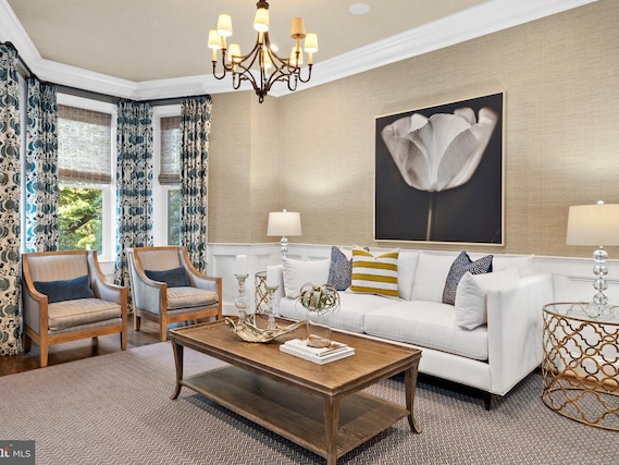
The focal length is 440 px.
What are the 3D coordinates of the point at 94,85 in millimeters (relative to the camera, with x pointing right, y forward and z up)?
(-2664, 5392, 1817)

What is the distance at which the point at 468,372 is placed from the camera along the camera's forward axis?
2.85m

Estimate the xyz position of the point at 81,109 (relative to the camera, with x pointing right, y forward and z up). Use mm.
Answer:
(-2840, 5419, 1528)

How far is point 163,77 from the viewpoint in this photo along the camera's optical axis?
550 cm

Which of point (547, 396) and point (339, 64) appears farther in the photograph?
point (339, 64)

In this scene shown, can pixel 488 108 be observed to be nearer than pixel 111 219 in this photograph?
Yes

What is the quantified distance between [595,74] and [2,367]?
526 centimetres

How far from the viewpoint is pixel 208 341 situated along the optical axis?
2.74 m

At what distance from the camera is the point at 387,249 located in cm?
451

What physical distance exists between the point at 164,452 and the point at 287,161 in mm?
3938

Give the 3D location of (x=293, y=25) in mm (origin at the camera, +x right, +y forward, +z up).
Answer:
(-106, 2845, 1347)

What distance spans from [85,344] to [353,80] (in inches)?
155

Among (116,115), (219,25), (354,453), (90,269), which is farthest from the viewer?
(116,115)

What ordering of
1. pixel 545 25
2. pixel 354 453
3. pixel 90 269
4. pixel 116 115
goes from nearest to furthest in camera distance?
pixel 354 453
pixel 545 25
pixel 90 269
pixel 116 115

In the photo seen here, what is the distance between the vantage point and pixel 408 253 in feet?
13.3

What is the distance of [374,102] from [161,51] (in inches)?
92.5

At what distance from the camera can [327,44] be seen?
4469 mm

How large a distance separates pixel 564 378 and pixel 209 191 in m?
4.29

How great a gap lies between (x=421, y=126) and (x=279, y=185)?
214 centimetres

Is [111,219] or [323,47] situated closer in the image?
[323,47]

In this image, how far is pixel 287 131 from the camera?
18.4 feet

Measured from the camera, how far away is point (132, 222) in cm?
565

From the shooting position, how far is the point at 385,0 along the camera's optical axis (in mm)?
3584
